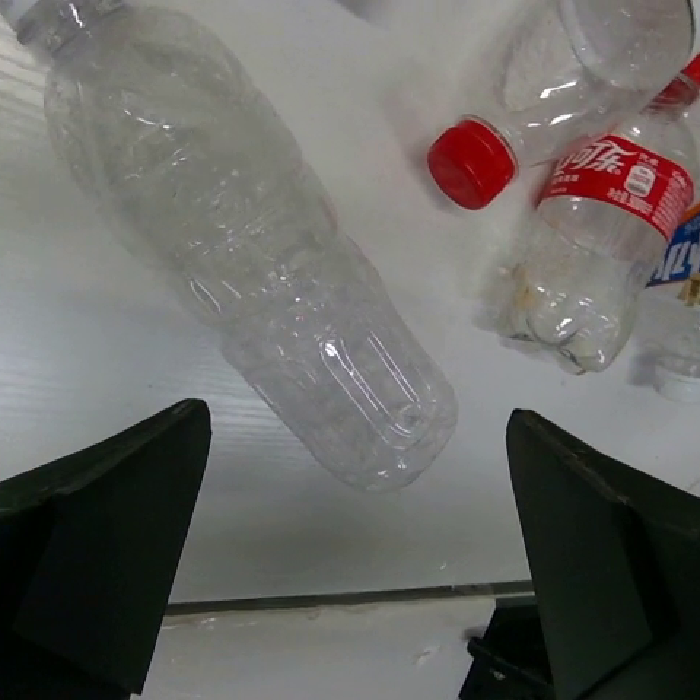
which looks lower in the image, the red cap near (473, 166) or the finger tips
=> the finger tips
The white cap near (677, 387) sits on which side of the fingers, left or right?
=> right
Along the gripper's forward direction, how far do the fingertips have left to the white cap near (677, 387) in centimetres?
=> around 12.7 centimetres
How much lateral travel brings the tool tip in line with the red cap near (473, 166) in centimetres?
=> 4.0 centimetres right
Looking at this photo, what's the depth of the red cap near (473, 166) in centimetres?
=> around 21.0 centimetres
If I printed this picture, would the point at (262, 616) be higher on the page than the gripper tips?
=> no
